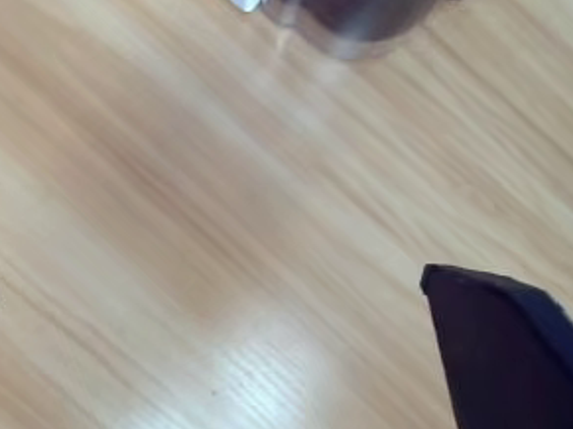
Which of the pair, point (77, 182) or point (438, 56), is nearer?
point (77, 182)

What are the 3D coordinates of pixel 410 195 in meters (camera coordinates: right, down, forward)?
(0.061, -0.008, 0.313)

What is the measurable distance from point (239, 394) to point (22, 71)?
0.647 feet

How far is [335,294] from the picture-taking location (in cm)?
30.5

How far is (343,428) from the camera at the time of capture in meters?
0.300

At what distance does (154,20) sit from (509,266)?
0.217 meters

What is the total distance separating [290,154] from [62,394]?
17.1 cm

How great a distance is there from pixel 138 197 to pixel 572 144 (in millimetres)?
218

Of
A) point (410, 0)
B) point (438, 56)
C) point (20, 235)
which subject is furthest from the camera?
point (438, 56)

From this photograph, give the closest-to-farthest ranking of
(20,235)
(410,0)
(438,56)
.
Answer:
(410,0) < (20,235) < (438,56)

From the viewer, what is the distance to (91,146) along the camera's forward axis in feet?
0.961

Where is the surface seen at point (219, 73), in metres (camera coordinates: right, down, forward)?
(-0.034, -0.069, 0.304)

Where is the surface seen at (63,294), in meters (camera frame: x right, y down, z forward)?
(-0.113, 0.040, 0.286)

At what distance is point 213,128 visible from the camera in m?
0.302

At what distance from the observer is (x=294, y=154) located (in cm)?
30.7

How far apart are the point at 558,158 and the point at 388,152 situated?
0.277 feet

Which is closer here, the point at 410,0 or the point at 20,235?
the point at 410,0

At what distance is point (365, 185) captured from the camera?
31.0 cm

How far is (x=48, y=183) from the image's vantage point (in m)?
0.289

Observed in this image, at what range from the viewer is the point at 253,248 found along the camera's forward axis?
11.83 inches

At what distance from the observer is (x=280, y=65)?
0.309 m

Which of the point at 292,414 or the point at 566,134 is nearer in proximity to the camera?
the point at 292,414

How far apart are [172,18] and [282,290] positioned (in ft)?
0.479
